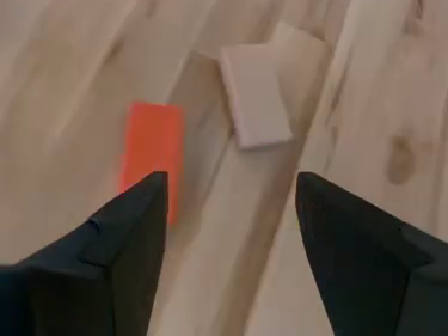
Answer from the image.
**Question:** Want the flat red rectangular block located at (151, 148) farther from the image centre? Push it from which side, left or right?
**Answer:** Right

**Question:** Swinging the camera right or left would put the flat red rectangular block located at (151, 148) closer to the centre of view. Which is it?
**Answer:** Left

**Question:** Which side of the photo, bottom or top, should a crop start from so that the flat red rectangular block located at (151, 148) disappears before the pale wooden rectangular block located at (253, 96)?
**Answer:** Bottom

